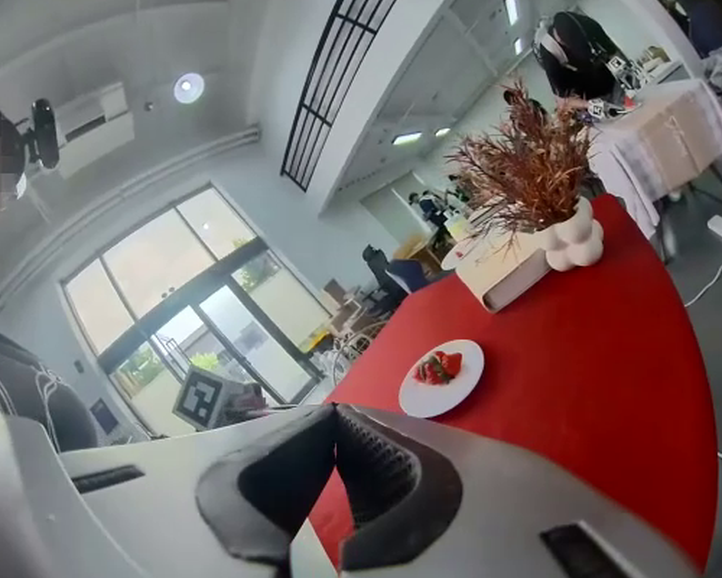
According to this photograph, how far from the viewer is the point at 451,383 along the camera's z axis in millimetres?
294

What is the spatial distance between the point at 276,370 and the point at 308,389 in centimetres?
61.0

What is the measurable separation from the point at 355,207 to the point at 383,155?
1.271m

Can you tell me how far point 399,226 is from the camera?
16.607ft

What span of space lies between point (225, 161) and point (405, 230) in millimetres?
4211

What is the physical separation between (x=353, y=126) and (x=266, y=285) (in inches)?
111.87

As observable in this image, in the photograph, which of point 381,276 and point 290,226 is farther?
point 290,226

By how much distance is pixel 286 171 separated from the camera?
4.108 m

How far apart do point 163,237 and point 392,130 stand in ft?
14.666

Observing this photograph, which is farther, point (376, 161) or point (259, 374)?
point (376, 161)

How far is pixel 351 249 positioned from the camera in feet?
13.856

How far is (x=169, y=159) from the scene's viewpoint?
2745 mm

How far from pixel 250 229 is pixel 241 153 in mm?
1851

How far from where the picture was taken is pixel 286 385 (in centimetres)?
318.4

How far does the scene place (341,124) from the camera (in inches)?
110.11

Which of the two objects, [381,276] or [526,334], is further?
[381,276]

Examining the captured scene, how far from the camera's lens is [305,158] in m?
3.680

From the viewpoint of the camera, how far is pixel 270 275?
3626 millimetres

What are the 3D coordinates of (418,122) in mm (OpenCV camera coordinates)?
(1169, -3262, 3709)

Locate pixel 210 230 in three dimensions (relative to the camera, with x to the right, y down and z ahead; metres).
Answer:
(-2.673, -1.089, 3.332)

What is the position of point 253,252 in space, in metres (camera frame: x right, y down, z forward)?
(-1.903, -0.677, 3.593)

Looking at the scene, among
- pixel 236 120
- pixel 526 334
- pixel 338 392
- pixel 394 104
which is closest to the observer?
pixel 526 334

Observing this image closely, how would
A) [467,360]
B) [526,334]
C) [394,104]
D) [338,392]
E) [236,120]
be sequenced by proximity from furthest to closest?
[236,120]
[394,104]
[338,392]
[467,360]
[526,334]
